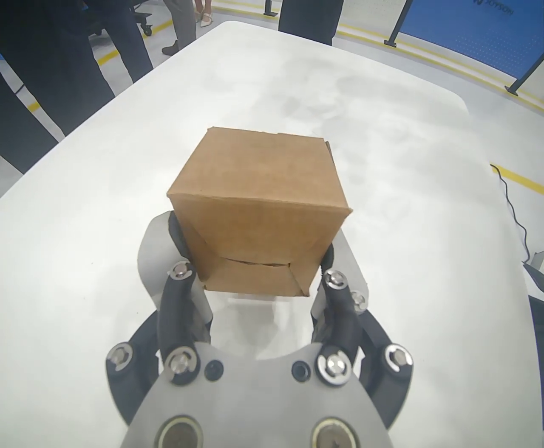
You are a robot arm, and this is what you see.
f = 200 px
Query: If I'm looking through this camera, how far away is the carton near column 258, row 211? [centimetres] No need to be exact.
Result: 9 centimetres.
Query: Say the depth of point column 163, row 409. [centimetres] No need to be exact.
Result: 5 centimetres.
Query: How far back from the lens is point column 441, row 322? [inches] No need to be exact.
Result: 7 inches.
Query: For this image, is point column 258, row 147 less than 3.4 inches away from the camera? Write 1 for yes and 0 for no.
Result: 0
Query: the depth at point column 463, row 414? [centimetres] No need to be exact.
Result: 14 centimetres.
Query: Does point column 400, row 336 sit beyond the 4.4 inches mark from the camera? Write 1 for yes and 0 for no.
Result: 1
